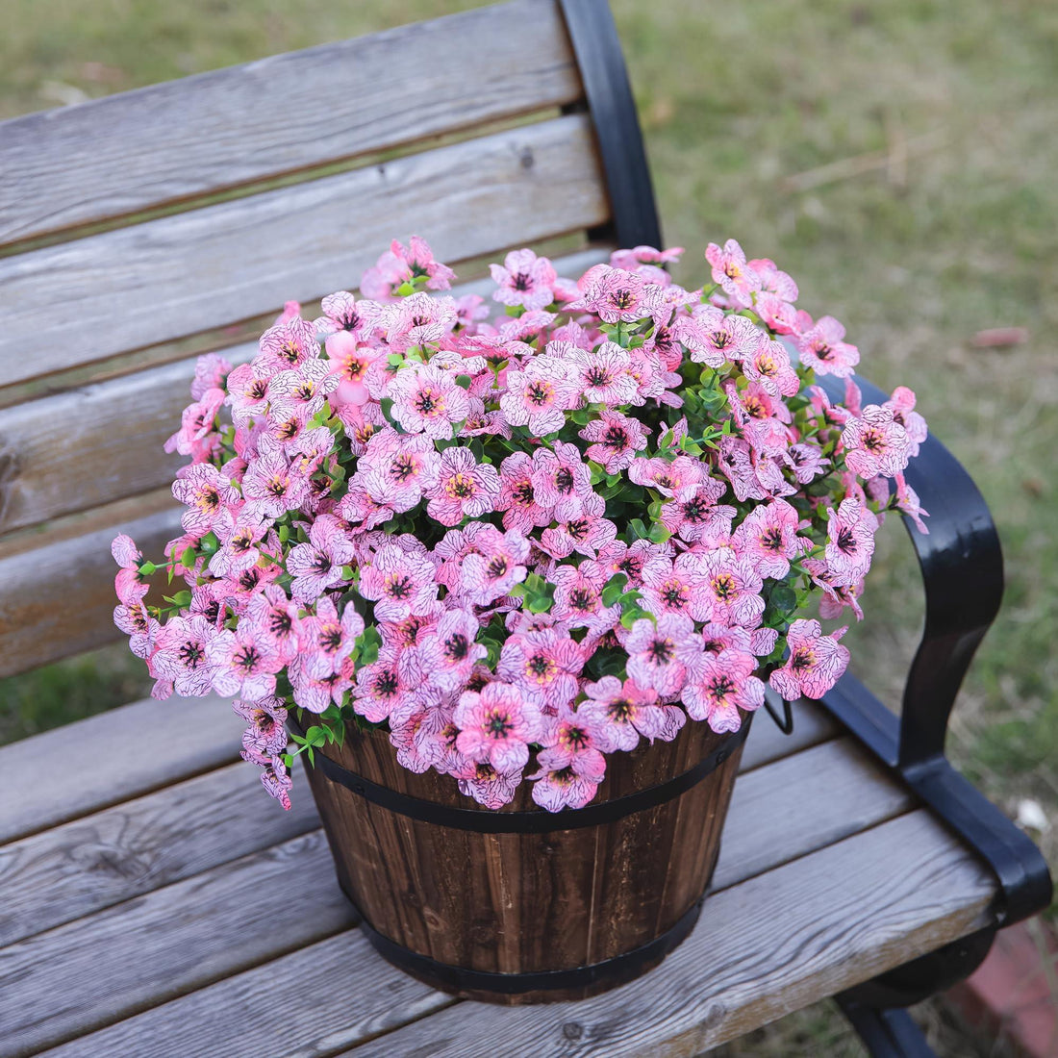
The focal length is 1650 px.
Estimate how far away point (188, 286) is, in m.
1.031
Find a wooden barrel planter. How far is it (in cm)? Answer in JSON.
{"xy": [528, 867], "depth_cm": 79.4}
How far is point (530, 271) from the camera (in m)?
0.846
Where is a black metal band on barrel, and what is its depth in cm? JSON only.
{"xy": [536, 816], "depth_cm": 77.0}
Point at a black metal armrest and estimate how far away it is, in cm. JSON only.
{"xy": [944, 668], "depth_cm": 92.6}
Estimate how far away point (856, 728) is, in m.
1.022
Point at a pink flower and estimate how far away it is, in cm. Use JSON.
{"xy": [630, 713], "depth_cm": 71.6}
